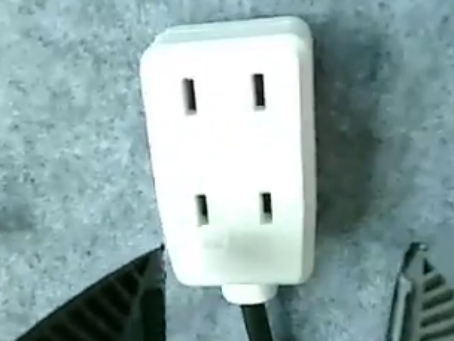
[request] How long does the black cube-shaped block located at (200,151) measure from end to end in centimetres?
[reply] not in frame
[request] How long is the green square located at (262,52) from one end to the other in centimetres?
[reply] green square not visible
[request] Can you see the white outlet? Yes or no?
[reply] yes
